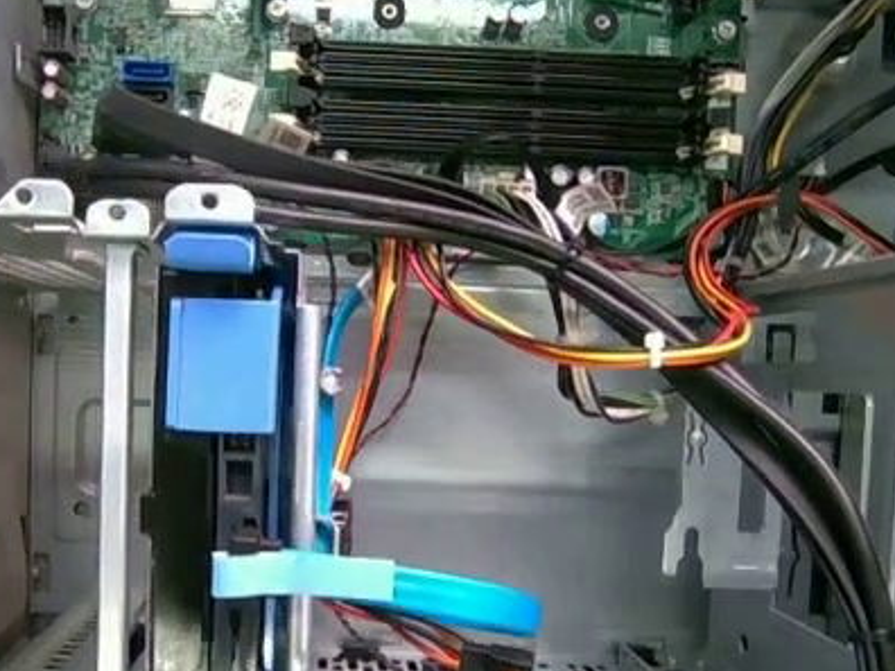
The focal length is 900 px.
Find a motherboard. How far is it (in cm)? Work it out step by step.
Pixel: (405, 16)
Edge pixels: (44, 46), (738, 61)
Apparent size = sqrt((738 - 44)^2 + (61 - 46)^2) = 694 px
Actual size ≈ 23.9 cm
Distance from the camera = focal length * actual size / apparent size = 900 * 23.9 / 694 = 31.0 cm
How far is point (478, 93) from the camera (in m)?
0.306
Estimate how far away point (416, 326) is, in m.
0.334
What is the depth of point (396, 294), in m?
0.258
